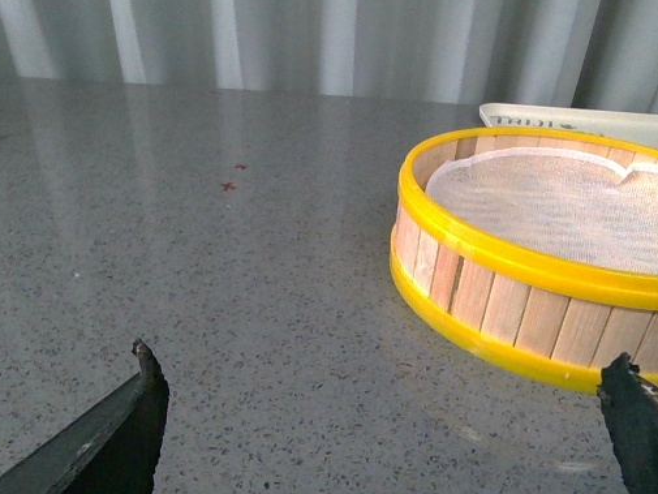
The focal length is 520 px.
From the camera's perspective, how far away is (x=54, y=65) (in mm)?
762

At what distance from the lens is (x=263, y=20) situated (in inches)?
27.98

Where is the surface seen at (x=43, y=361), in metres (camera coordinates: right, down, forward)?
(-0.141, 0.057, 0.253)

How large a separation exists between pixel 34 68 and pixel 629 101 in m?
0.843

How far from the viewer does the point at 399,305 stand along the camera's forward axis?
1.007 feet

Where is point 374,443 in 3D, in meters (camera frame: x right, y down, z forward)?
(0.019, 0.083, 0.216)

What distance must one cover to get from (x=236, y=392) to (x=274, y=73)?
0.603 metres

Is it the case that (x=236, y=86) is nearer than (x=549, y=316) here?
No

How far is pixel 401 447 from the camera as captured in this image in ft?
0.707

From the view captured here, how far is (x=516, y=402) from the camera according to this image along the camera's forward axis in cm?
24.2

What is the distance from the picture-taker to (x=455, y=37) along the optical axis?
0.698 meters

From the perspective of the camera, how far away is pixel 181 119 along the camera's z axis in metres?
0.635

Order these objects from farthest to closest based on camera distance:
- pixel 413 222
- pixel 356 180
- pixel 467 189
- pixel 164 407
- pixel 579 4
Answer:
pixel 579 4
pixel 356 180
pixel 467 189
pixel 413 222
pixel 164 407

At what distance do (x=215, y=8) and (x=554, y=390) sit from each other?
0.646 m

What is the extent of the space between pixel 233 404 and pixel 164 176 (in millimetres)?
289

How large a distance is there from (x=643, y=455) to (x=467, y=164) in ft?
1.088

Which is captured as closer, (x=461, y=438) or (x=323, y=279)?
(x=461, y=438)

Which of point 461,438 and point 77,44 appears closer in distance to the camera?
point 461,438

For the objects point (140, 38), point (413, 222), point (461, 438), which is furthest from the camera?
point (140, 38)

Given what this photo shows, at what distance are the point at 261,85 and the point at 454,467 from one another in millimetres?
651

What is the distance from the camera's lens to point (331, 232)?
0.386 meters

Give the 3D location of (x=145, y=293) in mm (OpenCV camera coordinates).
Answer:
(-109, 28, 307)

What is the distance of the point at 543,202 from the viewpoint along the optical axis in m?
0.378
